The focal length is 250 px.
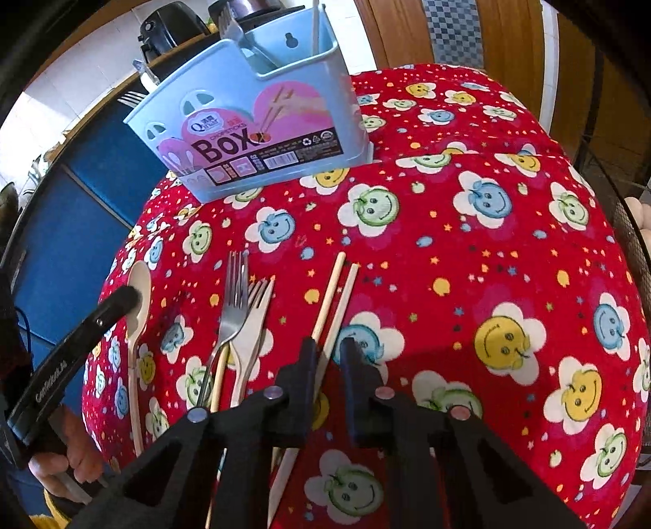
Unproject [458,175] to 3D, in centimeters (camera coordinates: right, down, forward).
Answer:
(8.5, -6.9, 13.4)

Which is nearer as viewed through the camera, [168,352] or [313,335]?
[313,335]

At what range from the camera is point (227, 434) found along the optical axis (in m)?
0.06

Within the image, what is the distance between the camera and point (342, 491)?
8.8 cm

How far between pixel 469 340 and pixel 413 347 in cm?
2.7

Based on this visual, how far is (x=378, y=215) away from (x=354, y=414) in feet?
0.38

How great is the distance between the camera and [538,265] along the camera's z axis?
9.9cm

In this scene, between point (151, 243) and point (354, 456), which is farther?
point (151, 243)

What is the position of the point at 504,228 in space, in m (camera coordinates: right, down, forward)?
(0.104, -0.032, 0.117)

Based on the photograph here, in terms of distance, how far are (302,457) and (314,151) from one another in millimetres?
195

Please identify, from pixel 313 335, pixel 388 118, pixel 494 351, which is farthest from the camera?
pixel 388 118

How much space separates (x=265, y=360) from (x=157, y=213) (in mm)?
314

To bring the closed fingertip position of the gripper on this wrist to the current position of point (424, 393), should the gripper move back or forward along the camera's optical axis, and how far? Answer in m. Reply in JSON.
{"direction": "back", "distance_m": 0.031}

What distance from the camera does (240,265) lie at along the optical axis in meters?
0.17

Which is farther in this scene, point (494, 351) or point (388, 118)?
point (388, 118)

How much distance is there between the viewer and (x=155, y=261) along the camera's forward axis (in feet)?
0.71

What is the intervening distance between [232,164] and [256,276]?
0.10 meters

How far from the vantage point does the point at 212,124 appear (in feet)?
0.46

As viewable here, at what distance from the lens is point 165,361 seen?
16.0cm

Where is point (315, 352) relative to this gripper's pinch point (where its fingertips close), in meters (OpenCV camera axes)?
(-0.006, -0.005, -0.020)

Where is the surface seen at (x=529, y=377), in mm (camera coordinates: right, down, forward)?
(93, 44, 80)

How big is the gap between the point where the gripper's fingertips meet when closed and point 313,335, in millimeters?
12

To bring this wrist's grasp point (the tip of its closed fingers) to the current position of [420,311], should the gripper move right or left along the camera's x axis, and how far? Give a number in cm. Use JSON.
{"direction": "right", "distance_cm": 4.5}

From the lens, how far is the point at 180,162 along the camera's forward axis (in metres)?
0.18

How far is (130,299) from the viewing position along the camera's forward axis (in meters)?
0.14

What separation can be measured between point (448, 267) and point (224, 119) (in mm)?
175

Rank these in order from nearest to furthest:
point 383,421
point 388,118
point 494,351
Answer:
point 383,421, point 494,351, point 388,118
